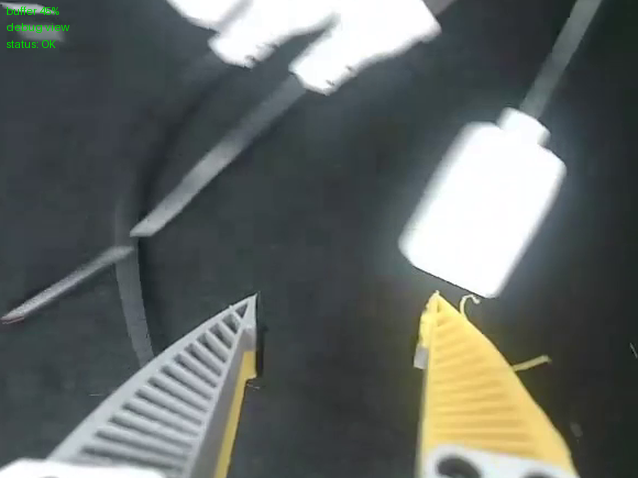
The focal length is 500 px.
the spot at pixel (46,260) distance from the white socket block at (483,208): 0.143m
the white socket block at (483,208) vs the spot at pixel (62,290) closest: the white socket block at (483,208)
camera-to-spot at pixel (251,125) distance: 0.156m
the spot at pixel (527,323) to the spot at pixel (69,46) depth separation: 0.027m
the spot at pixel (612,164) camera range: 0.161m
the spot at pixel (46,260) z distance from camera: 0.171m
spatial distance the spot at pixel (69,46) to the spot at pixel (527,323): 0.174m
